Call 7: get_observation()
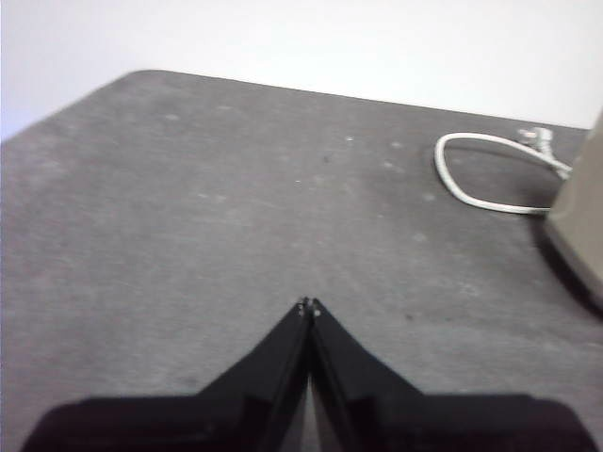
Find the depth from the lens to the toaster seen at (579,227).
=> Approximately 34.7 centimetres.
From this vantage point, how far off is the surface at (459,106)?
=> Approximately 76.3 centimetres.
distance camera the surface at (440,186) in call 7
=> Approximately 49.7 centimetres.
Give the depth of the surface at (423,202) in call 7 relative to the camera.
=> Approximately 45.9 centimetres.
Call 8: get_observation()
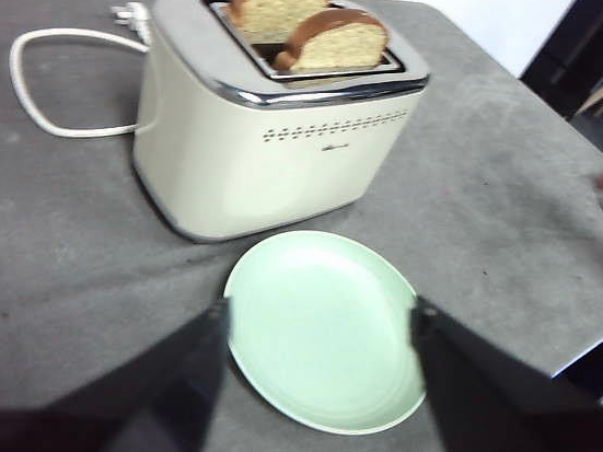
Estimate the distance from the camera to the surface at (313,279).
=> Approximately 49.2 centimetres.
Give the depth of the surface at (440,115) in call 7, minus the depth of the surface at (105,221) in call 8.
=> 25.9 centimetres.
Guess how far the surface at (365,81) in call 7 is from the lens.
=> Approximately 74.9 centimetres.
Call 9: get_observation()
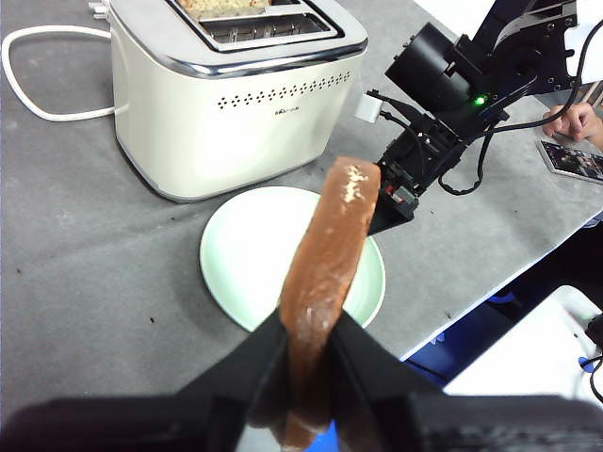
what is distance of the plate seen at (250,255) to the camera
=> Approximately 46.3 centimetres.
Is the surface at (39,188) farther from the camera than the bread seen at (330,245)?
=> Yes.
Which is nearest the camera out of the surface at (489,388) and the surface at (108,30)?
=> The surface at (489,388).
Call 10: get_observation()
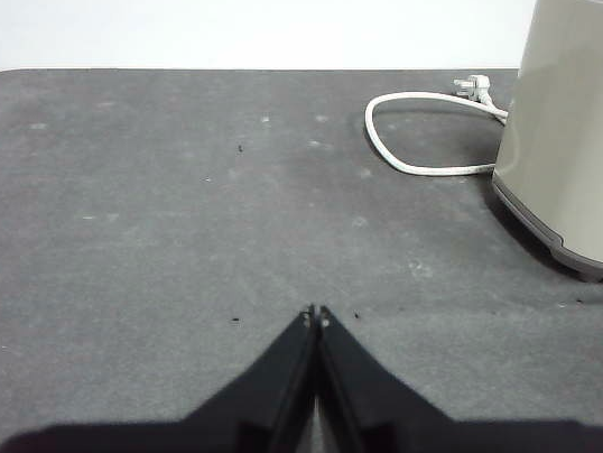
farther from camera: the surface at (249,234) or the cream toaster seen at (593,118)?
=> The surface at (249,234).
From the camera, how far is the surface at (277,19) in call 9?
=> Approximately 44.4 centimetres.
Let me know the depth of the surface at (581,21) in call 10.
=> Approximately 29.5 centimetres.
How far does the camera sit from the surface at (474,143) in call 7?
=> Approximately 62.9 centimetres.
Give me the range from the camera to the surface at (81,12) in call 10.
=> Approximately 69.6 centimetres.
